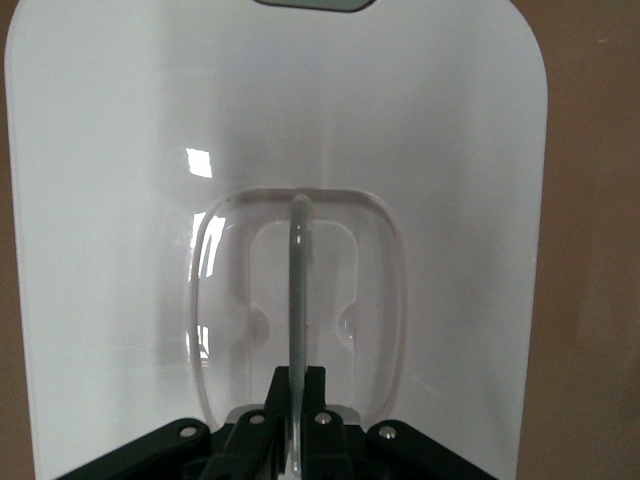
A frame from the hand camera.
In this image, the depth of the surface at (343, 271) is roughly 22.6 centimetres.
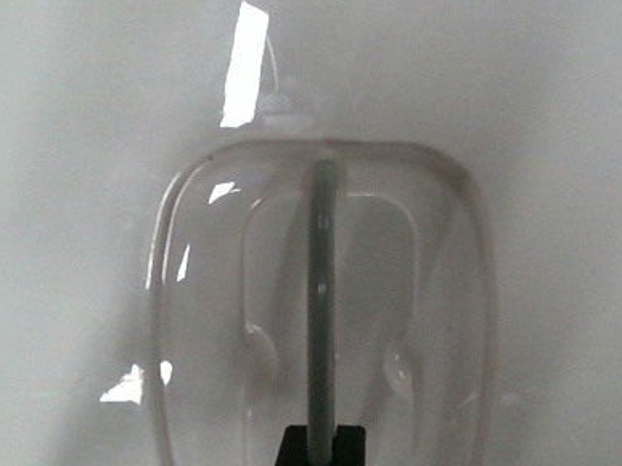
In this image, the depth of the surface at (614, 299) is roughly 18.3 centimetres.
